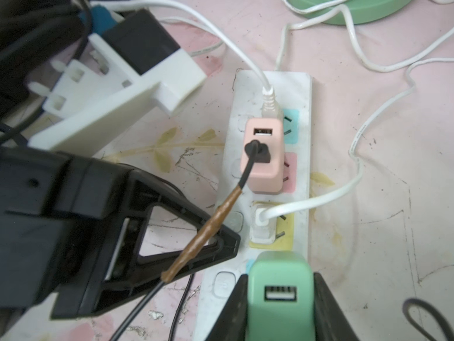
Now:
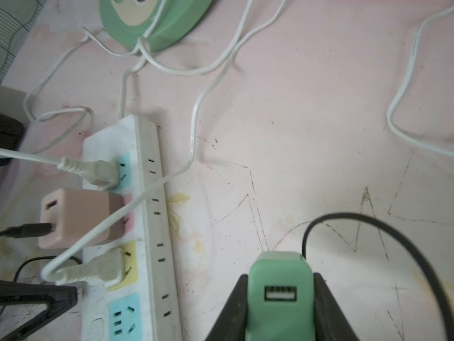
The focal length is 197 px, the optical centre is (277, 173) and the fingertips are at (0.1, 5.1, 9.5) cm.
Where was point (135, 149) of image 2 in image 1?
[307, 111]
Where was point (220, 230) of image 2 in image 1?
[365, 233]
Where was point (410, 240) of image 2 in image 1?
out of view
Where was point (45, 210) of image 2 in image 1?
[252, 134]
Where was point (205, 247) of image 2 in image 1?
[343, 242]
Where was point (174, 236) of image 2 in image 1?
[310, 216]
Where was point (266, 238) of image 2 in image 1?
[417, 263]
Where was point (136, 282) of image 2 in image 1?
[289, 251]
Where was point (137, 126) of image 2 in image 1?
[311, 88]
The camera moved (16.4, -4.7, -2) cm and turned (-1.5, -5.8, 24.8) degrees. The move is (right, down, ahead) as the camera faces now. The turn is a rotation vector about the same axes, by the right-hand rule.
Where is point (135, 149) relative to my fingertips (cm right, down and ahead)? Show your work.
In image 1: (307, 111)
Lens distortion: small
Without the rotation = (307, 111) rotated by (1.5, 5.8, -24.8) degrees = (297, 93)
Parallax in x = 297 - 135 = 162 px
Pixels from centre = 297 - 277 = 20 px
Depth = (focal length * move right - pixels from centre * move ahead) / parallax = (197 * 16.4 - 20 * (-2)) / 162 = (3230.8 - (-40)) / 162 = 3270.8 / 162 = 20.2 cm
Right of the camera ~ -14.6 cm
Down from the camera ~ -2.3 cm
From the fingertips = (right, down, depth) - fingertips = (-14.6, -2.3, 20.2) - (0.1, 5.1, 9.5) = (-14.7, -7.4, 10.7) cm
Is that point where the fingertips would close? no
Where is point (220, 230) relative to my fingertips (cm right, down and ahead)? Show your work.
In image 1: (365, 233)
Lens distortion: small
Without the rotation = (365, 233) rotated by (1.5, 5.8, -24.8) degrees = (406, 182)
Parallax in x = 406 - 220 = 186 px
Pixels from centre = 406 - 277 = 129 px
Depth = (focal length * move right - pixels from centre * move ahead) / parallax = (197 * 16.4 - 129 * (-2)) / 186 = (3230.8 - (-258)) / 186 = 3488.8 / 186 = 18.8 cm
Right of the camera ~ -5.5 cm
Down from the camera ~ 5.1 cm
From the fingertips = (right, down, depth) - fingertips = (-5.5, 5.1, 18.8) - (0.1, 5.1, 9.5) = (-5.6, 0.0, 9.3) cm
Is that point where the fingertips would close? no
